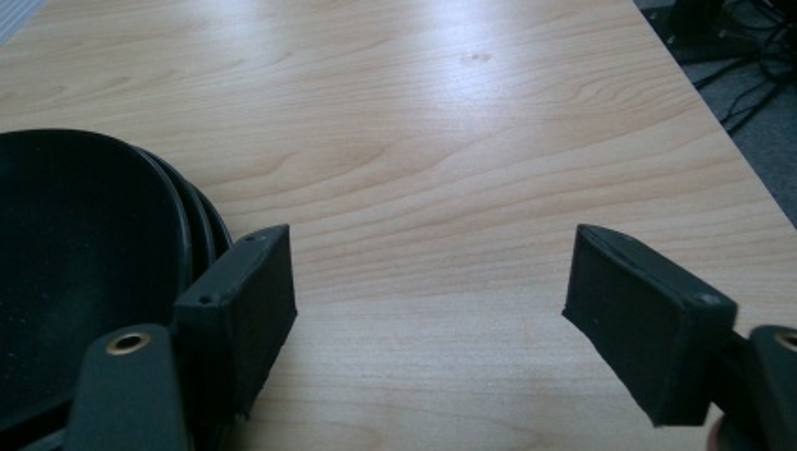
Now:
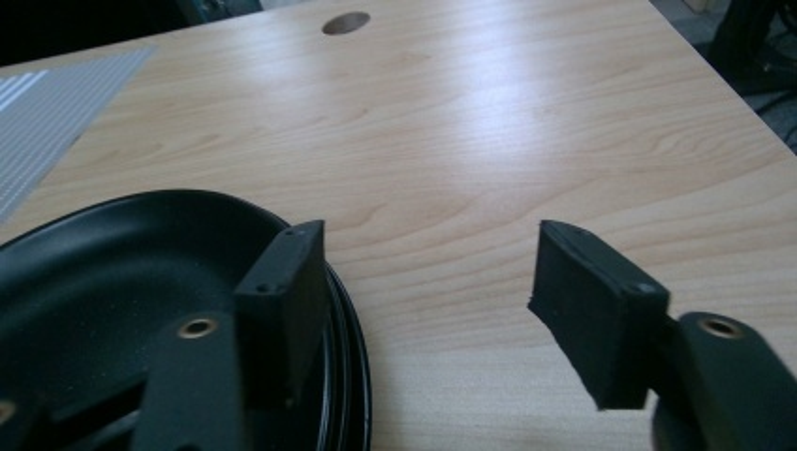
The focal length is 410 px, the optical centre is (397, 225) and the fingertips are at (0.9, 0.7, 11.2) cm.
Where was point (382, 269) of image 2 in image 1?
[286, 219]
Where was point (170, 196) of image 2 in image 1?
[41, 136]
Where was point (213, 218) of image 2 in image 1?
[93, 163]
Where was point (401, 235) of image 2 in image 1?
[309, 184]
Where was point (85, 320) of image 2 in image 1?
out of view
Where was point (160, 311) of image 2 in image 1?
[26, 261]
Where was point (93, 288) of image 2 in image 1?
out of view
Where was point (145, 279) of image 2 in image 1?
[12, 228]
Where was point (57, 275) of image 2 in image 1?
out of view
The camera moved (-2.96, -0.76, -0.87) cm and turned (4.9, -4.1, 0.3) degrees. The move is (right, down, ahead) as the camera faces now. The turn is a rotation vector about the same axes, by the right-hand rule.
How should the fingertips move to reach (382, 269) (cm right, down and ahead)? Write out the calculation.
In image 1: (286, 219)
Lens distortion: small
Corrected for the turn = (286, 219) rotated by (-4.9, 4.1, -0.3) degrees = (317, 254)
Shift in x = 317 - 382 = -65 px
Pixels from centre = 317 - 397 = -80 px
Depth = (focal length * move right - pixels from centre * move ahead) / shift = (410 * (-2.96) - (-80) * (-0.87)) / (-65) = (-1213.6 - 69.6) / (-65) = -1283.2 / (-65) = 19.7 cm
Right of the camera = (x - centre x) * depth / focal length = (382 - 397) * 19.7 / 410 = -0.7 cm
Down from the camera = (y - centre y) * depth / focal length = (269 - 225) * 19.7 / 410 = 2.1 cm
From the fingertips = (right, down, depth) - fingertips = (-0.7, 2.1, 19.7) - (0.9, 0.7, 11.2) = (-1.6, 1.4, 8.5) cm
Would the fingertips close on that exact spot? no
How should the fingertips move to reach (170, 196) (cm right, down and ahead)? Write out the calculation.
In image 1: (41, 136)
Lens distortion: small
Corrected for the turn = (41, 136) rotated by (-4.9, 4.1, -0.3) degrees = (94, 178)
Shift in x = 94 - 170 = -76 px
Pixels from centre = 94 - 397 = -303 px
Depth = (focal length * move right - pixels from centre * move ahead) / shift = (410 * (-2.96) - (-303) * (-0.87)) / (-76) = (-1213.6 - 263.61) / (-76) = -1477.21 / (-76) = 19.4 cm
Right of the camera = (x - centre x) * depth / focal length = (170 - 397) * 19.4 / 410 = -10.7 cm
Down from the camera = (y - centre y) * depth / focal length = (196 - 225) * 19.4 / 410 = -1.4 cm
From the fingertips = (right, down, depth) - fingertips = (-10.7, -1.4, 19.4) - (0.9, 0.7, 11.2) = (-11.6, -2.1, 8.2) cm
Would the fingertips close on that exact spot? no
